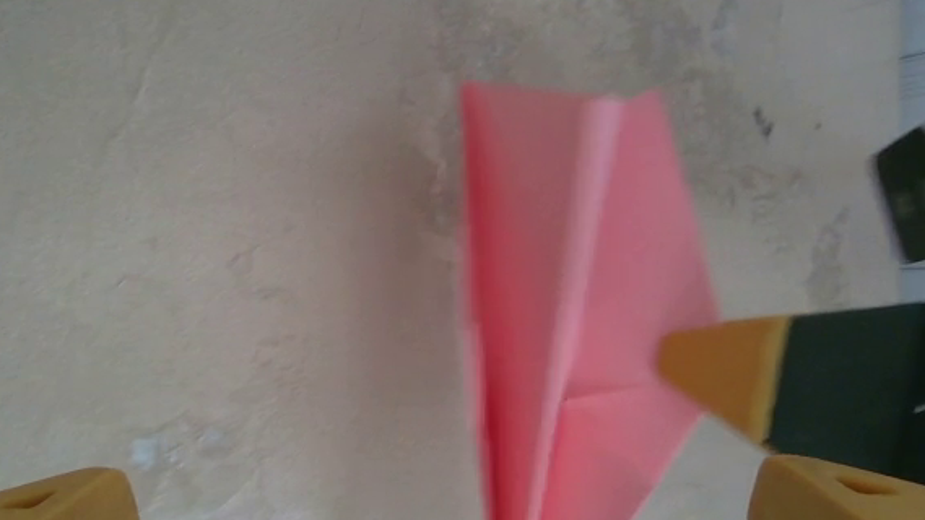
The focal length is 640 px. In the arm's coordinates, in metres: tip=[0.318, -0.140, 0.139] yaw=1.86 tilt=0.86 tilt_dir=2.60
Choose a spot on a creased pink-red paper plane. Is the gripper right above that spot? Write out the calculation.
Creased pink-red paper plane: at (587, 268)
Going straight down, the gripper lands at: (165, 396)
Error right in the image ~ 0.097 m
Error up in the image ~ 0.039 m
Image right, in the arm's axes = (cos(yaw), sin(yaw)) = (cos(1.86), sin(1.86)) = (-0.285, 0.958)
Image up, in the arm's axes = (-sin(yaw), cos(yaw)) = (-0.958, -0.285)
Move = error right * image right + error up * image up = 0.097 * (-0.285, 0.958) + 0.039 * (-0.958, -0.285) = (-0.065, 0.082) m
Goal = tip + move = (0.318, -0.140) + (-0.065, 0.082) = (0.253, -0.058) m
Distance to move = sqrt((-0.065)**2 + 0.082**2) = 0.105 m
Lined up (within 0.02 m)? 0.105 >= 0.02, so no
